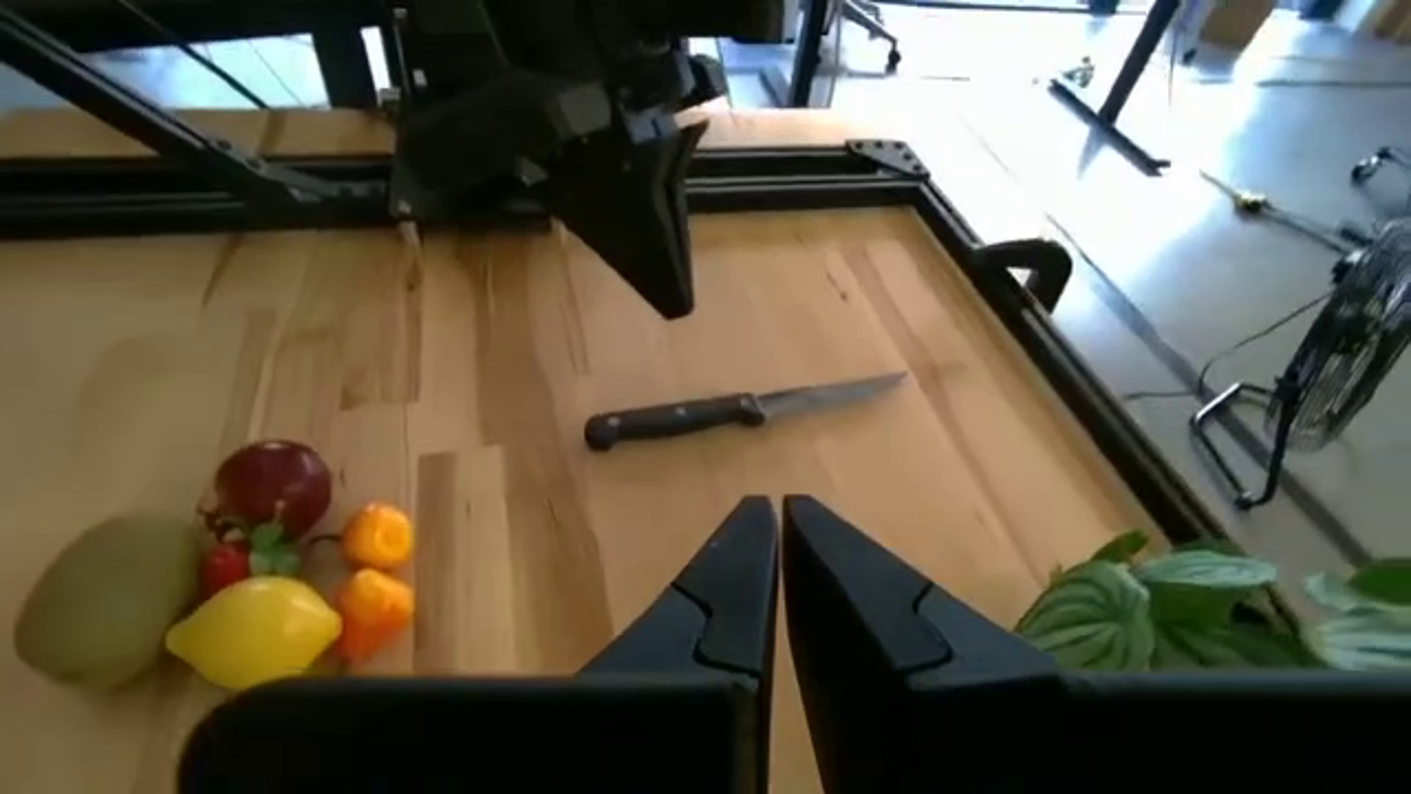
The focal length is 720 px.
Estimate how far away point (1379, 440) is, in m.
1.81
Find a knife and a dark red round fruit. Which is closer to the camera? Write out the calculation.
Knife: at (746, 409), depth ≈ 42.6 cm
Dark red round fruit: at (272, 477), depth ≈ 32.0 cm
Depths: 32.0 < 42.6
Closer to the camera: dark red round fruit
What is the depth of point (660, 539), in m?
0.37
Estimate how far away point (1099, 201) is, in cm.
249.0
